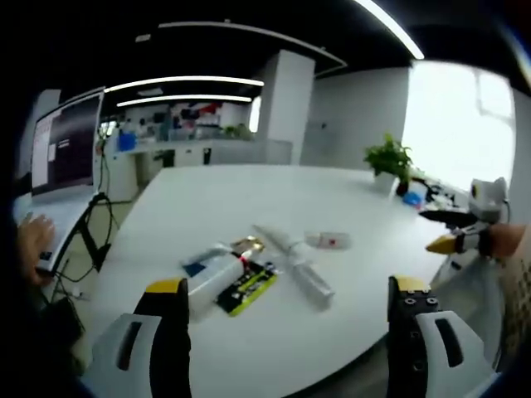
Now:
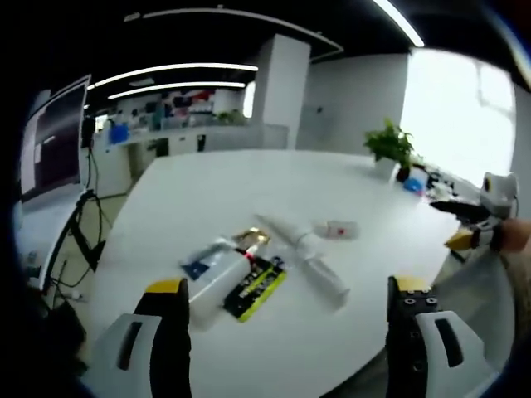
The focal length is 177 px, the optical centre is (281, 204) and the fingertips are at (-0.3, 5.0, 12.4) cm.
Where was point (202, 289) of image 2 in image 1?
[198, 286]
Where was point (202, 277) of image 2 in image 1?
[199, 274]
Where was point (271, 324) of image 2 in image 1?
[261, 321]
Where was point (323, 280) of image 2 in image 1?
[311, 284]
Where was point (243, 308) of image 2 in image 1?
[234, 304]
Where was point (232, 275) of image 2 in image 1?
[227, 275]
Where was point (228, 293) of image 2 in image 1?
[222, 291]
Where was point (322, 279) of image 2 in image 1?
[309, 283]
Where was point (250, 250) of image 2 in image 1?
[245, 255]
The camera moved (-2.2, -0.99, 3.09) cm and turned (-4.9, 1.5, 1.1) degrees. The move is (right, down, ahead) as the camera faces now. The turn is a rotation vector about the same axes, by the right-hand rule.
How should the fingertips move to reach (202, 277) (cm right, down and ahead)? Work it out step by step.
Same point in image 1: (199, 274)
Lens distortion: too large to triangulate
Estimated depth: about 20.9 cm
Right of the camera: about -11.0 cm
Down from the camera: about 10.0 cm
Offset = (right, down, depth) - fingertips = (-11.0, 10.0, 20.9) - (-0.3, 5.0, 12.4) = (-10.7, 5.0, 8.5) cm
Is that point where the fingertips would close? no
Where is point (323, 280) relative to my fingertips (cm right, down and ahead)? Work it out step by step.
Same point in image 1: (311, 284)
Lens distortion: too large to triangulate
Estimated depth: about 25.6 cm
Right of the camera: about 6.7 cm
Down from the camera: about 12.1 cm
Offset = (right, down, depth) - fingertips = (6.7, 12.1, 25.6) - (-0.3, 5.0, 12.4) = (7.0, 7.1, 13.2) cm
Is that point where the fingertips would close? no
